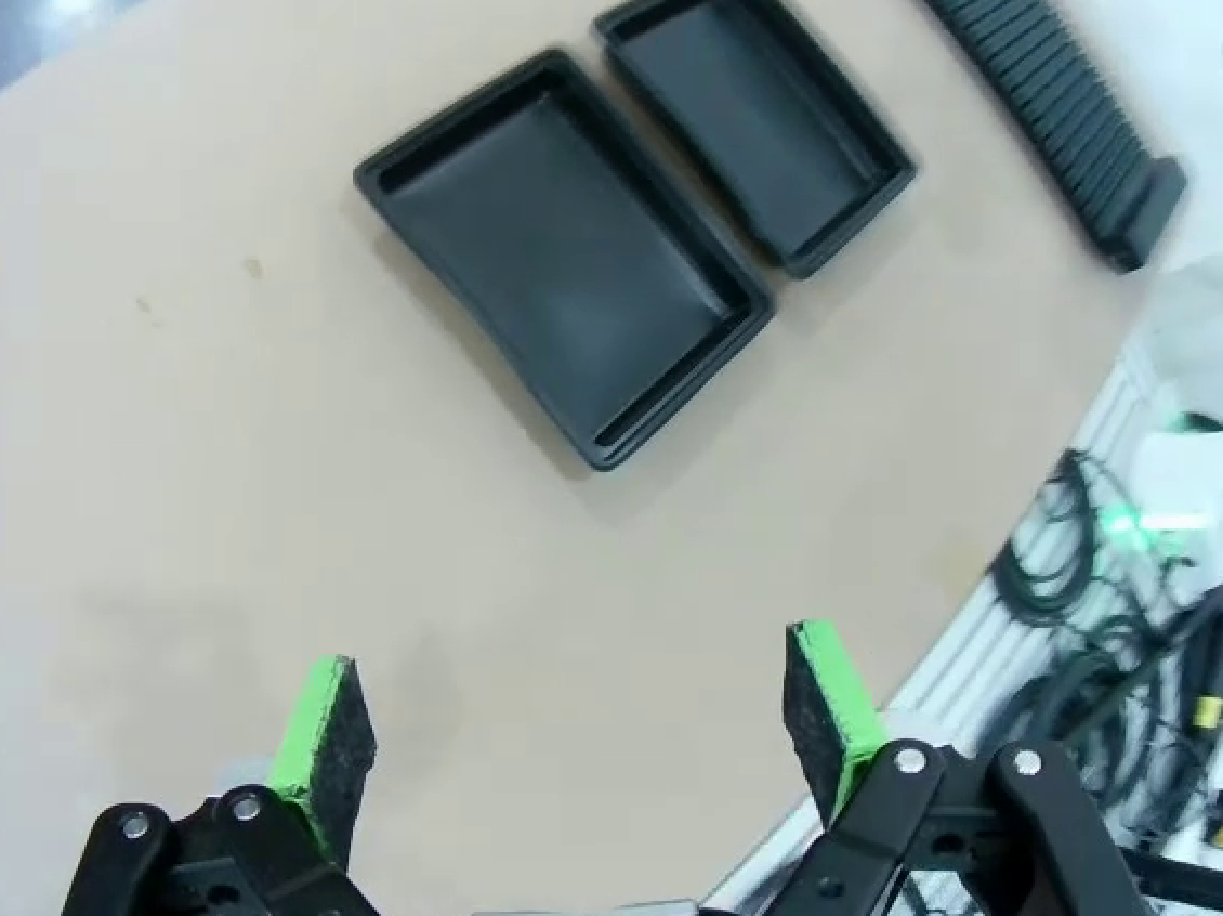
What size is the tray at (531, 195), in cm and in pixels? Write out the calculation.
Physical size ≈ 18.8 cm
Edge pixels: (453, 107), (692, 393)
Size in pixels = sqrt((692 - 453)^2 + (393 - 107)^2) = 373 px
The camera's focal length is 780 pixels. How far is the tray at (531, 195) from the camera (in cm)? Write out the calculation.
Depth = focal length * physical size / size in pixels = 780 * 18.8 / 373 = 39.3 cm
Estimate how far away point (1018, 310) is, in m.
0.51
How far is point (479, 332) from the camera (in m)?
0.38
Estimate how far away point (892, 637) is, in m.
0.43
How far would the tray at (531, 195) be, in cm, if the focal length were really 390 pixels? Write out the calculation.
Depth = focal length * physical size / size in pixels = 390 * 18.8 / 373 = 19.7 cm
